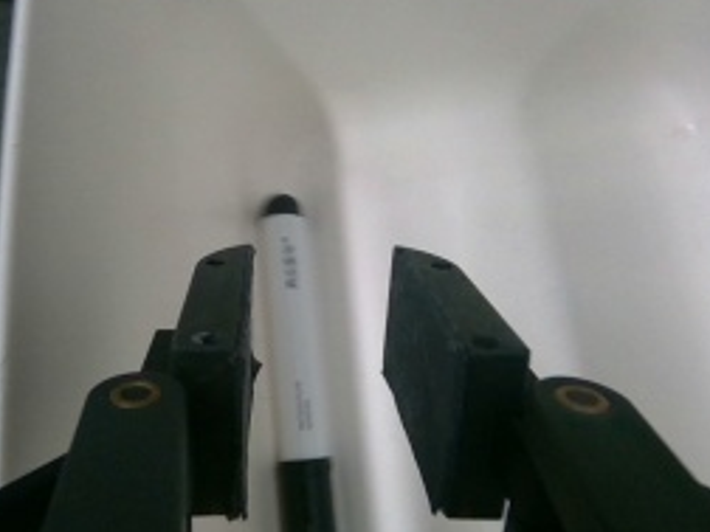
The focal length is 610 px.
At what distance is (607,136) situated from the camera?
0.22m

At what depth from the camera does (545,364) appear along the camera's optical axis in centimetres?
20.9

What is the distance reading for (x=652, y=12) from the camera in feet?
0.66

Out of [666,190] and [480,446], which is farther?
[666,190]

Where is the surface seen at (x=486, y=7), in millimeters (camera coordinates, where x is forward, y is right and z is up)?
(191, 39, 79)

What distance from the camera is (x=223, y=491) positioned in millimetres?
74

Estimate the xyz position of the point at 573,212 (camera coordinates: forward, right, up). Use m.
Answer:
(0.220, 0.072, 0.018)

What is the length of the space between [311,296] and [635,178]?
0.11m

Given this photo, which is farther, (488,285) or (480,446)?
(488,285)

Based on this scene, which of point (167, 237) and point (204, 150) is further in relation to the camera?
point (204, 150)

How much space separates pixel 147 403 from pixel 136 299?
0.03 m

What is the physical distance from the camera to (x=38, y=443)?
7.1 cm

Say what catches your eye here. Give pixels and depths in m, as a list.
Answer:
- black cap (308,519): 0.184 m
- bin (131,125): 0.115 m

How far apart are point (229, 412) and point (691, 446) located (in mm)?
175

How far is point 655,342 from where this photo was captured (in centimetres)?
20.6

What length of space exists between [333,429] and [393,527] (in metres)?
0.04

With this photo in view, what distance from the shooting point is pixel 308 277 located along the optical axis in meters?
0.21

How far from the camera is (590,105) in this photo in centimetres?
22.3
